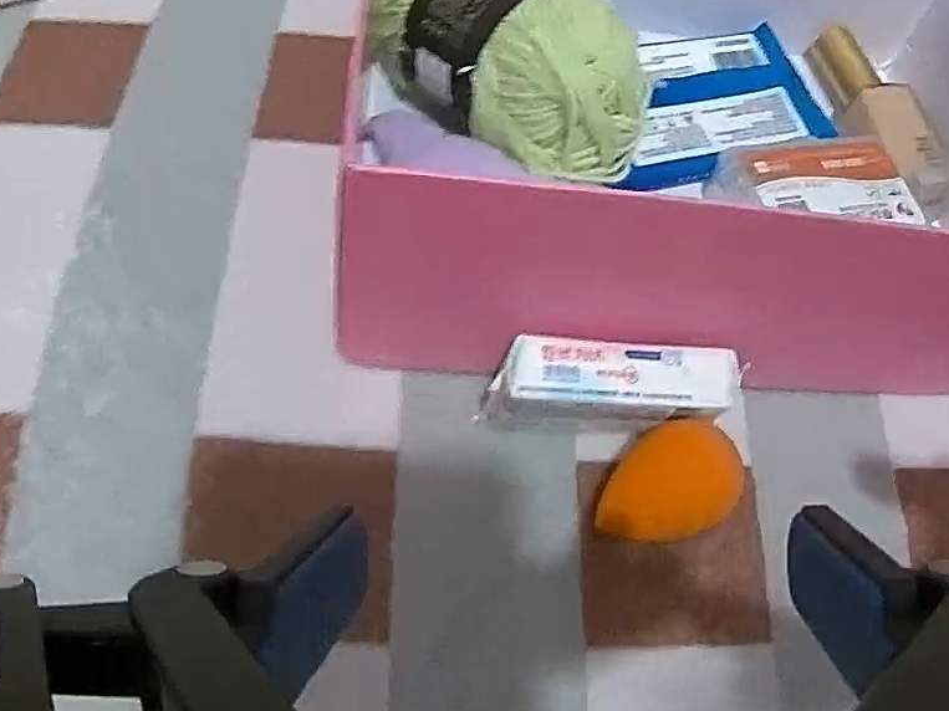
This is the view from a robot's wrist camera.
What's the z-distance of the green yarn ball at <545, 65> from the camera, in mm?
About 326 mm

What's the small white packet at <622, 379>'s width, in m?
About 0.026 m

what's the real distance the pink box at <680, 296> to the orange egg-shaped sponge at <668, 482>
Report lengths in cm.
About 6.1 cm

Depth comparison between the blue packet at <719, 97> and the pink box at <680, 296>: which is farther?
The blue packet

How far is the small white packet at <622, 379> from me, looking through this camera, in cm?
About 30.1 cm

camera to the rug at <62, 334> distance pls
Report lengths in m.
About 0.305 m

